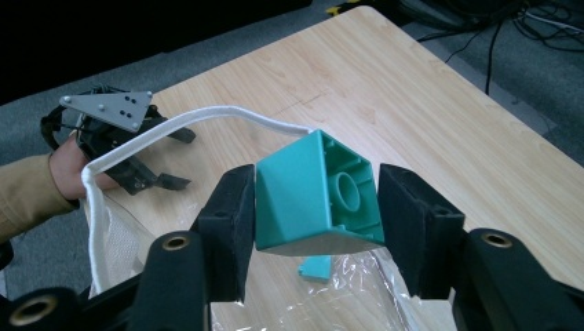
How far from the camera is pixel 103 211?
0.193 metres

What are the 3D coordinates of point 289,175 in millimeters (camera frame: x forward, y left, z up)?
(95, 0, -3)

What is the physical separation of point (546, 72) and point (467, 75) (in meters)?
0.337

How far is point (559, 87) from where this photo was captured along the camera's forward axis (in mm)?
1264

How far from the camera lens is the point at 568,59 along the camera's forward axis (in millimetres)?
1343

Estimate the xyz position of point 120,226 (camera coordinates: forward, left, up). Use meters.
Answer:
(0.226, 0.130, -0.047)

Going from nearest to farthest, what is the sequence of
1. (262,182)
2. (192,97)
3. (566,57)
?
(262,182), (192,97), (566,57)

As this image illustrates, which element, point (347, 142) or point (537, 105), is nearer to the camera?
point (347, 142)

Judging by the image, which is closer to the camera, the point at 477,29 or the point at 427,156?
the point at 427,156

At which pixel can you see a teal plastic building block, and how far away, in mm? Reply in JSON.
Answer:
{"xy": [317, 197], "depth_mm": 86}

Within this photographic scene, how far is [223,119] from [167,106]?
0.101 meters

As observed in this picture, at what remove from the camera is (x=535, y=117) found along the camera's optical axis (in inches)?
46.98

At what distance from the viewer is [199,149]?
44.1cm

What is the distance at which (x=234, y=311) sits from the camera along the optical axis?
328 mm

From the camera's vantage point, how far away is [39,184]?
1.209ft

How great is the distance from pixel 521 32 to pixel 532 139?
56.30 inches

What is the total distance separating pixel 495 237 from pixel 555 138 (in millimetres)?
1451

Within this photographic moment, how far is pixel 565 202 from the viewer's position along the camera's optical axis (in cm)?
37.1
